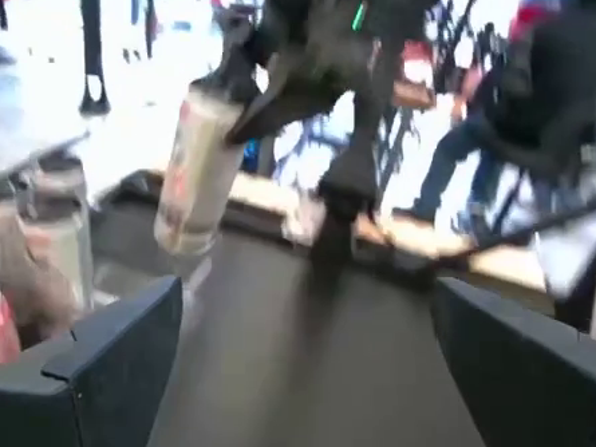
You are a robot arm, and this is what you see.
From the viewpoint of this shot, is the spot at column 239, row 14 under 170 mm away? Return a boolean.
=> false
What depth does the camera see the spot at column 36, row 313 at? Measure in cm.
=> approx. 42.9 cm
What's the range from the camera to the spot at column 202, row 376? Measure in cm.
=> approx. 46.5 cm
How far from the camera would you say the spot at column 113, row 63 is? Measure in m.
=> approx. 3.504 m
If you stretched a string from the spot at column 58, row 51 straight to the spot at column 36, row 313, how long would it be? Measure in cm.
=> approx. 415.5 cm
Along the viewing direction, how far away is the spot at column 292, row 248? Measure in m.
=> approx. 0.707 m
